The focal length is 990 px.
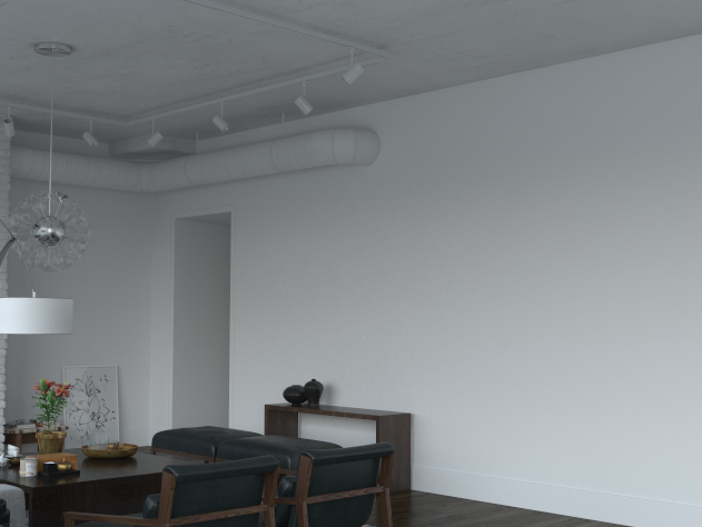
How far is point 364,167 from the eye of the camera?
854 centimetres

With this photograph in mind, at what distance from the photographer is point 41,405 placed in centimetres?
643

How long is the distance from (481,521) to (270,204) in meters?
3.86

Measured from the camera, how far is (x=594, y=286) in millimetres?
6969

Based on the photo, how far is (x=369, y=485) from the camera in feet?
17.5

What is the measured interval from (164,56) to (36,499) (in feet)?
10.5

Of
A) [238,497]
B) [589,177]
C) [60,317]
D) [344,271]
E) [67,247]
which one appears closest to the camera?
[238,497]

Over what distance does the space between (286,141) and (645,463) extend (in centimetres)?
398

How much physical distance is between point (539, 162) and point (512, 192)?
1.01 feet

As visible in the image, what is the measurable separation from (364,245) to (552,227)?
1.85 m

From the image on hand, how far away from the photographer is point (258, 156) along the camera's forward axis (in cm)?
885

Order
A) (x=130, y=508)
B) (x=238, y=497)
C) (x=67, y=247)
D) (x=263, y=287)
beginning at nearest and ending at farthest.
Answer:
(x=238, y=497) → (x=130, y=508) → (x=67, y=247) → (x=263, y=287)

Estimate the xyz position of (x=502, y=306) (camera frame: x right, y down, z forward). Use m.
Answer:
(1.13, 0.32, 7.49)

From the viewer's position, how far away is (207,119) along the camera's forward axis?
913cm

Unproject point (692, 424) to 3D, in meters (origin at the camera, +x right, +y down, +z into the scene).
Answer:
(2.18, 1.03, 6.45)

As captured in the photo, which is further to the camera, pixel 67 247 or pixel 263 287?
pixel 263 287

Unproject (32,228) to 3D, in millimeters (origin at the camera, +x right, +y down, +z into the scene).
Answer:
(-2083, -230, 6351)

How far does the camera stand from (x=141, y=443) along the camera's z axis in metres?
10.5

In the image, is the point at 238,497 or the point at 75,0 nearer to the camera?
the point at 238,497

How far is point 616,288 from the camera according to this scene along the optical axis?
6.85 meters

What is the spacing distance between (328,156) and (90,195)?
10.2 ft

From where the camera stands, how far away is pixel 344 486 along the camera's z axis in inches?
204

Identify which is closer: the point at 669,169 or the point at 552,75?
the point at 669,169
